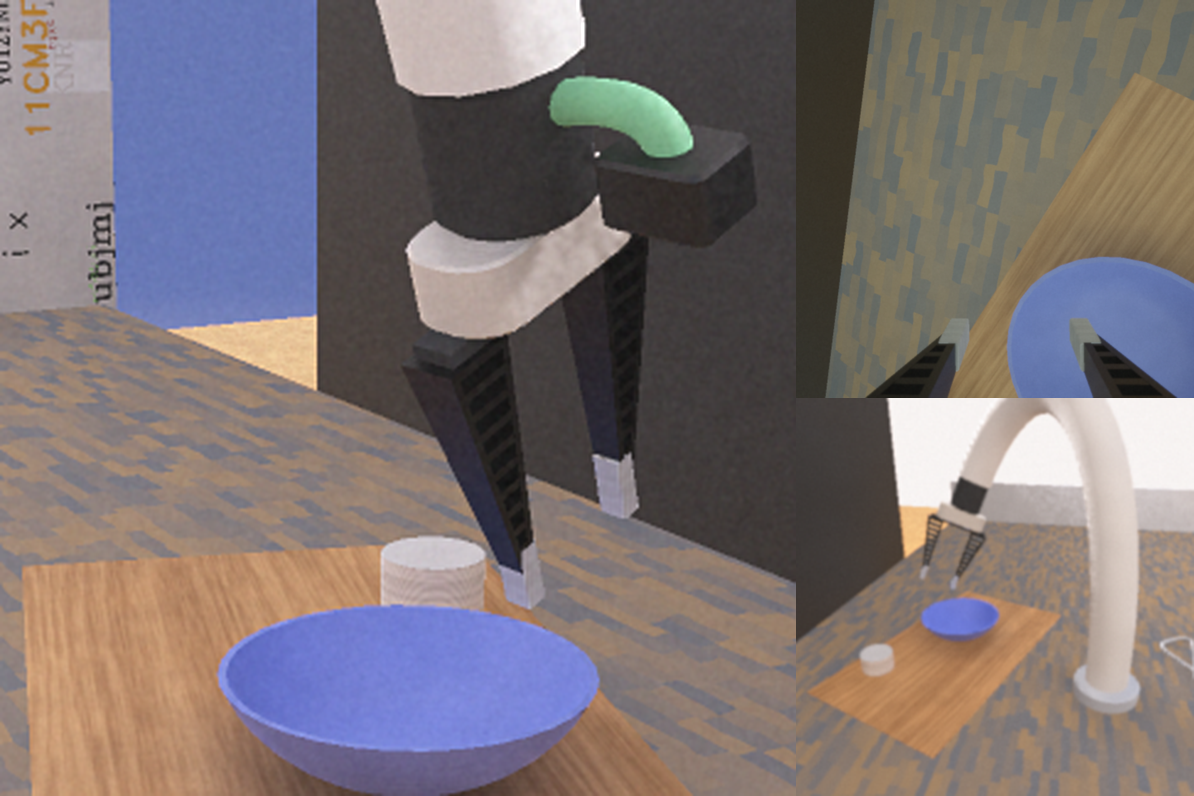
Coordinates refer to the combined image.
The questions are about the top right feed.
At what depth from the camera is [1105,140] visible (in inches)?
7.75

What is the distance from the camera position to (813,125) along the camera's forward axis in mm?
501

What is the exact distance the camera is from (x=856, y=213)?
30.7cm

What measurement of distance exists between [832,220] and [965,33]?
1.553ft

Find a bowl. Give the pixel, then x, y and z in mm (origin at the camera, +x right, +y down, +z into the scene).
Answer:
[1136, 326], at (93, 84, 194)

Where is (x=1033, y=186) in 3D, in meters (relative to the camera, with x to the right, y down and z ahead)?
(0.029, -0.010, 0.223)

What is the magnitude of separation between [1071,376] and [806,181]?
1.641 ft

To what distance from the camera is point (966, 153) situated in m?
0.246

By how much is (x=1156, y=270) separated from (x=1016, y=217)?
10.4cm

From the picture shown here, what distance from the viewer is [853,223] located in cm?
31.1

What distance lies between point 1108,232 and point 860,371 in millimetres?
296

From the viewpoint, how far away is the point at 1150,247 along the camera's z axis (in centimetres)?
19.0

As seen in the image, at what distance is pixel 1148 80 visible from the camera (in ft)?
0.600

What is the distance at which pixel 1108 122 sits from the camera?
0.640ft

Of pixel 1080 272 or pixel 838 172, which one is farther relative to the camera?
pixel 838 172

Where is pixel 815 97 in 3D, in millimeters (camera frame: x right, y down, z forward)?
(-282, -161, 493)
